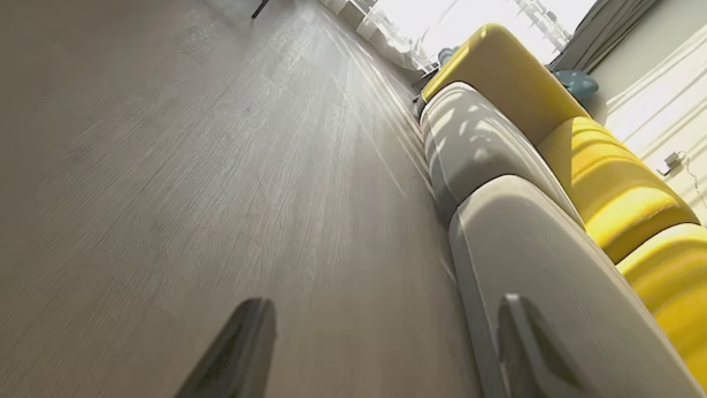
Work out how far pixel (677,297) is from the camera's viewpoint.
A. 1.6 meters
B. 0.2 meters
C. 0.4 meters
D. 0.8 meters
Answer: A
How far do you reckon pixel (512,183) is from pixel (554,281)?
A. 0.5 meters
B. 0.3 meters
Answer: A
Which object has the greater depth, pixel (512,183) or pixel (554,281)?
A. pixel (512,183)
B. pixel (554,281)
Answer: A
